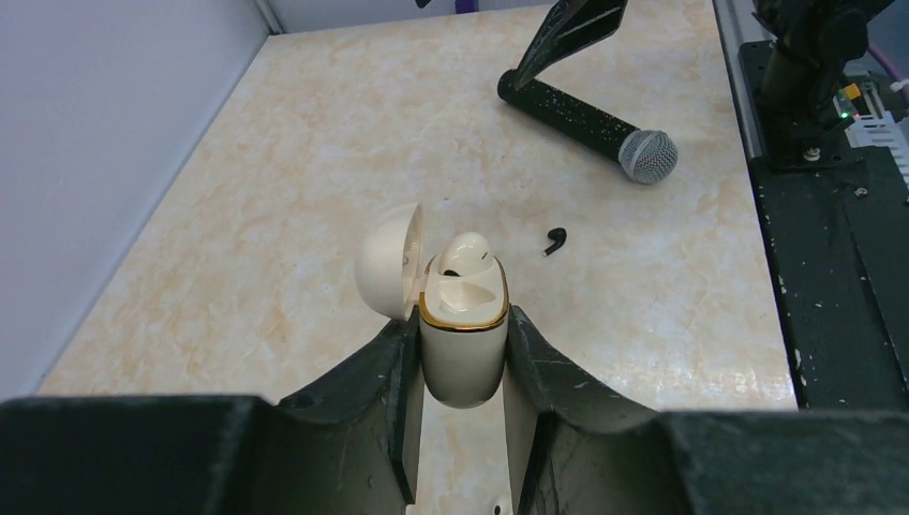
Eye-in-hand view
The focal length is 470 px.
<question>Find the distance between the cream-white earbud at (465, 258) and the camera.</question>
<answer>It's about 12.7 cm away.</answer>
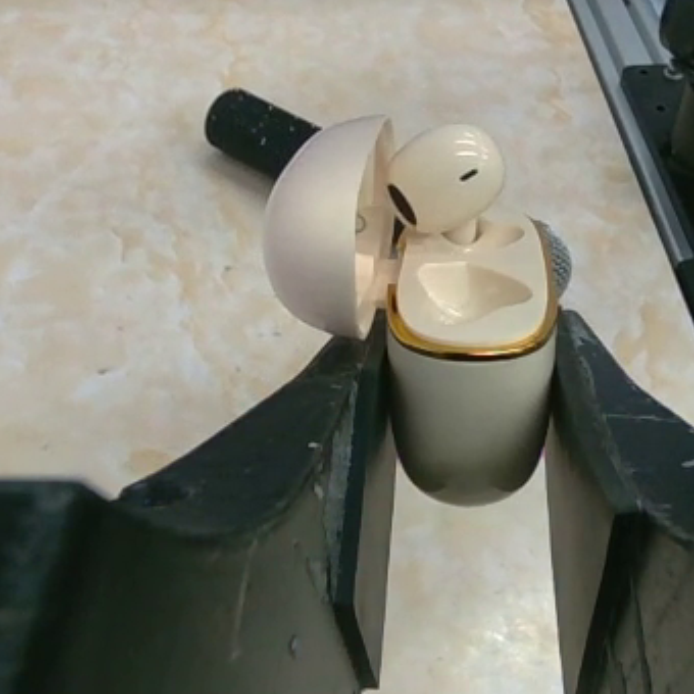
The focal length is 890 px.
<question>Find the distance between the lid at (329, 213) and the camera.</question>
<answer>It's about 10.7 cm away.</answer>
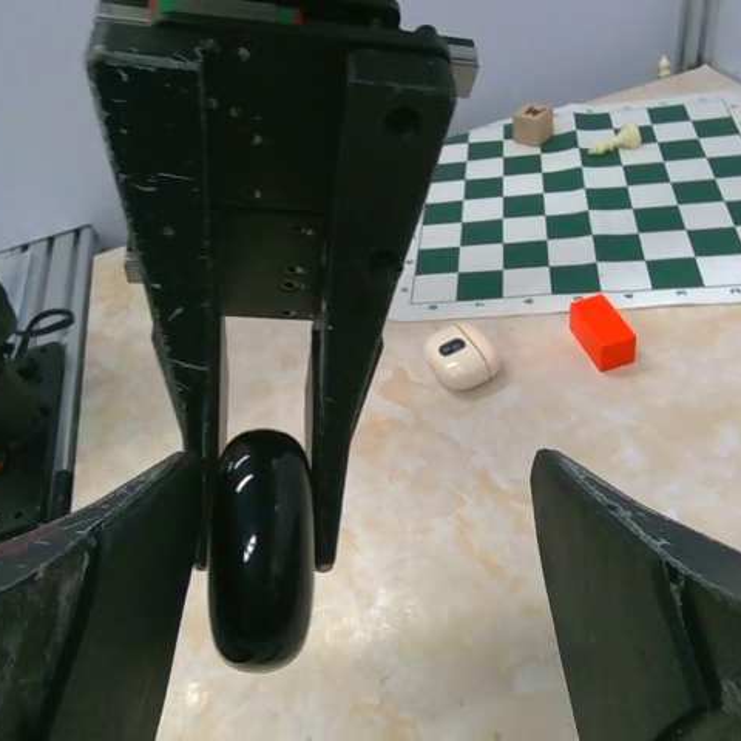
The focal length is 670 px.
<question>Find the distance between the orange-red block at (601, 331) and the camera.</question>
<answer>It's about 44.9 cm away.</answer>
